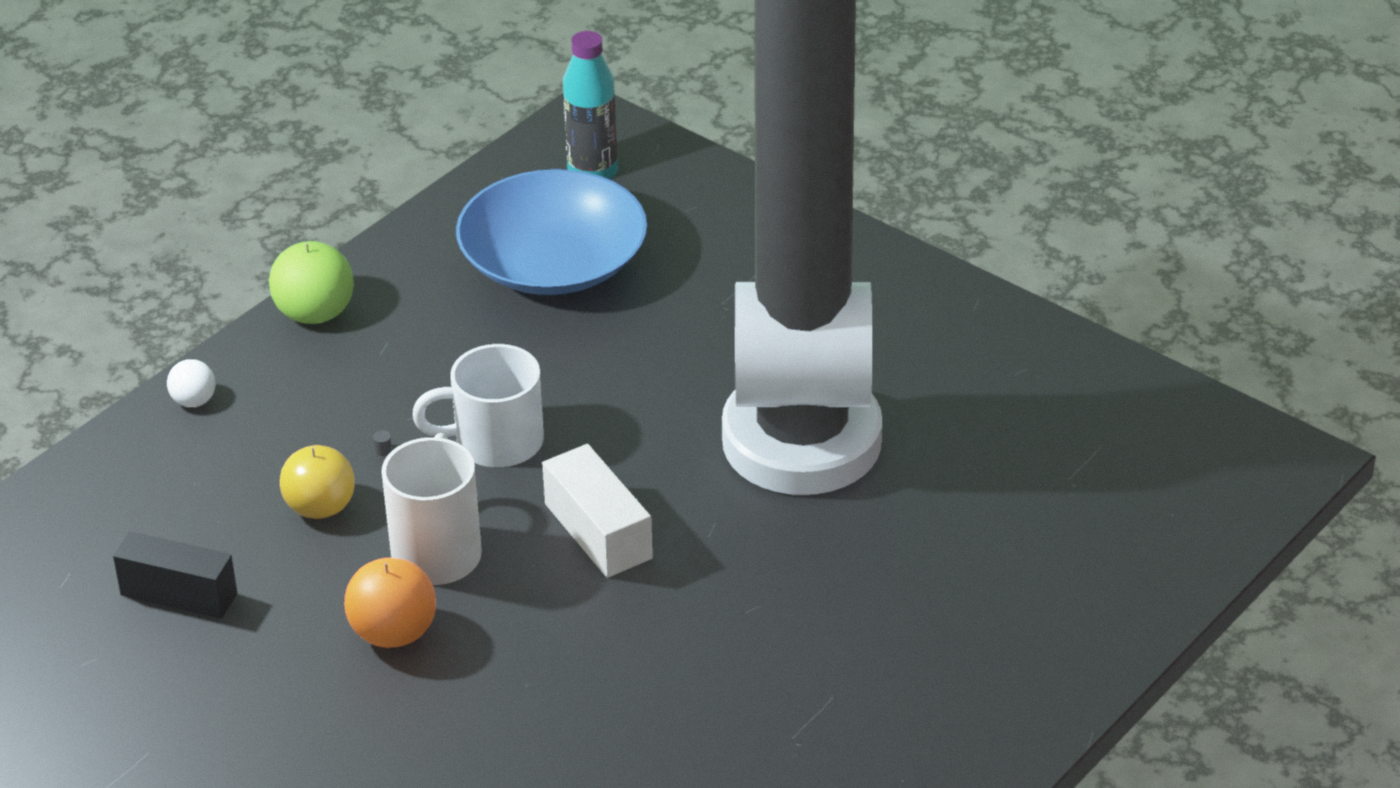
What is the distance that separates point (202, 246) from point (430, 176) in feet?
1.081

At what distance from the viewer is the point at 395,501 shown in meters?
2.562

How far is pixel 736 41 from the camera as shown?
443.4 cm

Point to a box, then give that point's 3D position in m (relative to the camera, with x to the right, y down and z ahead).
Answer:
(597, 510), at (-0.087, 0.099, 2.604)

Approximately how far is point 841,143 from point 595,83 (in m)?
0.483

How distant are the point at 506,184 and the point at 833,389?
0.499 m

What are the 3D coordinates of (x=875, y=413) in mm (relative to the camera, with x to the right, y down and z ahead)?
(155, 17, 2717)

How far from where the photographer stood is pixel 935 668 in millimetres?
2529

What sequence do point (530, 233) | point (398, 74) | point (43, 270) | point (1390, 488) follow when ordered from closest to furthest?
1. point (530, 233)
2. point (1390, 488)
3. point (43, 270)
4. point (398, 74)

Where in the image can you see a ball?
(191, 383)

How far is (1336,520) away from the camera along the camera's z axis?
3.659 meters

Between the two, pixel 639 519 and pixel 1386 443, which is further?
pixel 1386 443

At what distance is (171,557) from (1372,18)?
2.451 m

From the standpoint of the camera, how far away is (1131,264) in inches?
158.75

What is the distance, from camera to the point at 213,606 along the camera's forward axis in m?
2.577

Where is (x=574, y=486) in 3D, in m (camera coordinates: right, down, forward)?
(-0.107, 0.079, 2.627)

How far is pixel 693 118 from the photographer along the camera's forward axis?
14.083 feet

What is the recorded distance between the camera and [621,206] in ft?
9.701

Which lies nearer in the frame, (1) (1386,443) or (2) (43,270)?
(1) (1386,443)
